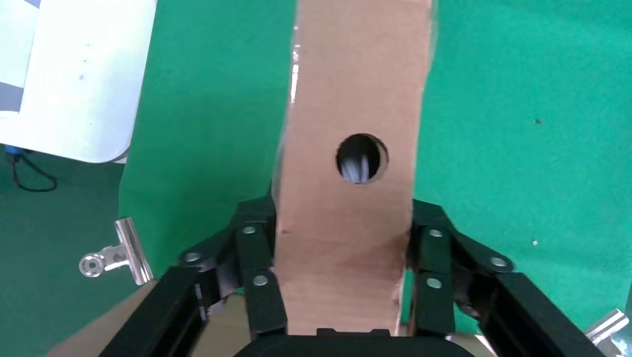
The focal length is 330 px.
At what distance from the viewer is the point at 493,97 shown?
0.972ft

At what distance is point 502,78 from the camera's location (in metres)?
0.30

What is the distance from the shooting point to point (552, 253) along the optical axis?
29.2 cm

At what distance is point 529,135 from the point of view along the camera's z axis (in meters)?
0.29

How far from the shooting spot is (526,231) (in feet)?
0.96

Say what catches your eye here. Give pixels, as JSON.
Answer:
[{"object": "box", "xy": [351, 97]}]

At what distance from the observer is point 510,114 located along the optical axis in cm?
29.5
